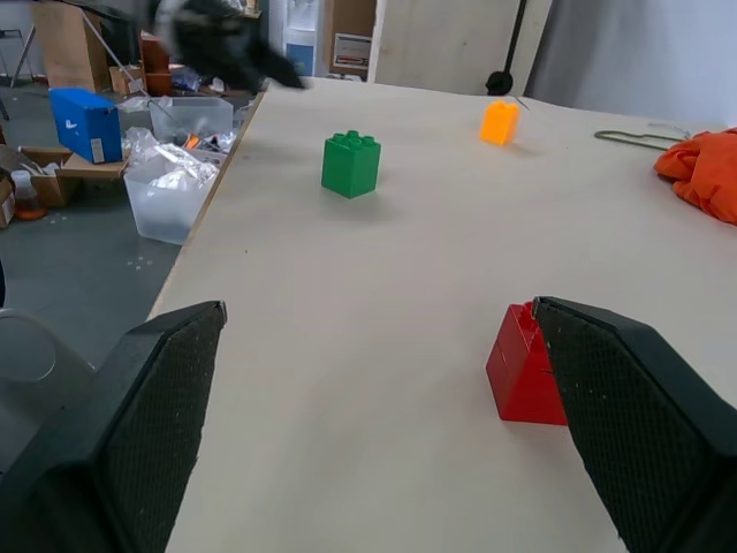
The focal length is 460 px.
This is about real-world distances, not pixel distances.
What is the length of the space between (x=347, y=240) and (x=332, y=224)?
0.92 inches

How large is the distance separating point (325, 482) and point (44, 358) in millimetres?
297

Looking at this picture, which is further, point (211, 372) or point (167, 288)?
point (167, 288)

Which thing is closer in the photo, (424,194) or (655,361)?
(655,361)

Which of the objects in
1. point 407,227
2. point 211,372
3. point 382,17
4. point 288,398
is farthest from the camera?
point 382,17

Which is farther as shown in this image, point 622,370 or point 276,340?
point 276,340

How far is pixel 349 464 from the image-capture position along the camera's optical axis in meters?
0.162

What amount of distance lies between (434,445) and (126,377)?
5.29 inches

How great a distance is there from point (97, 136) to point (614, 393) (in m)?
1.686

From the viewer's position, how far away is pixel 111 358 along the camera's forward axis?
2.74 inches

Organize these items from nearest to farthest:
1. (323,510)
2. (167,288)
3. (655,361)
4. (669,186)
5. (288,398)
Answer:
(655,361) → (323,510) → (288,398) → (167,288) → (669,186)

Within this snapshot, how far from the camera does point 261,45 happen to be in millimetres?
384

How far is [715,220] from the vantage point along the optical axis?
421 mm

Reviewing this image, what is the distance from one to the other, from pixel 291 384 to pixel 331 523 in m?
0.061

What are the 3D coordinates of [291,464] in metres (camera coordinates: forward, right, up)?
(0.159, -0.025, -0.067)

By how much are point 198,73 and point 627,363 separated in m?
0.409

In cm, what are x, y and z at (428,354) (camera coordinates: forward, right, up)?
(21.6, 3.1, -3.7)

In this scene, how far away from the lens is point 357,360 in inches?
8.15

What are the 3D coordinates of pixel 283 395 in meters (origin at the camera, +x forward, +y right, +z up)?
(0.185, -0.032, -0.049)

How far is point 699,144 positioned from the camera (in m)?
0.460

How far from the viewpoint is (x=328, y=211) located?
33.3cm

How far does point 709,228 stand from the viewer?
401 millimetres

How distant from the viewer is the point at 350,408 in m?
0.184
